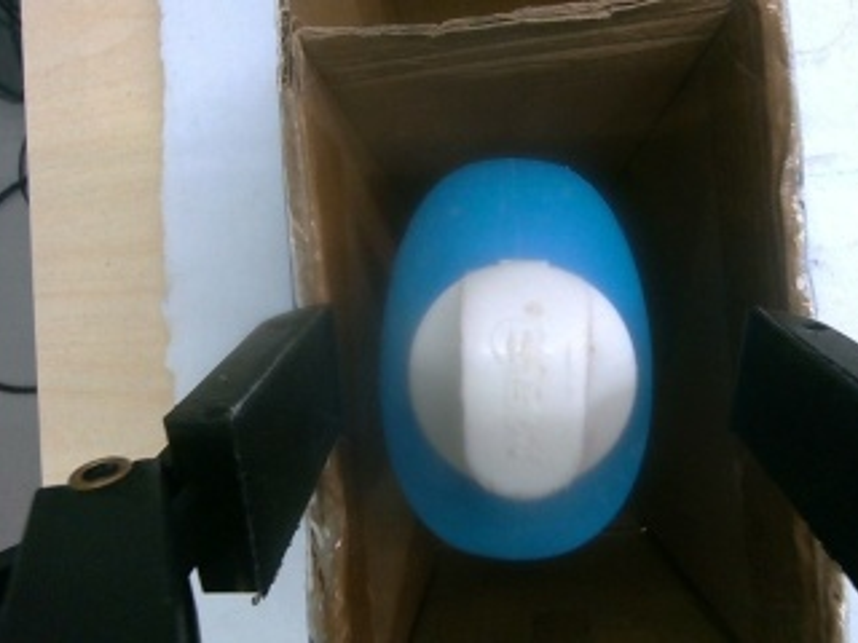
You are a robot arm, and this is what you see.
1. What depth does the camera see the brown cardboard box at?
The camera is 15.2 cm from the brown cardboard box.
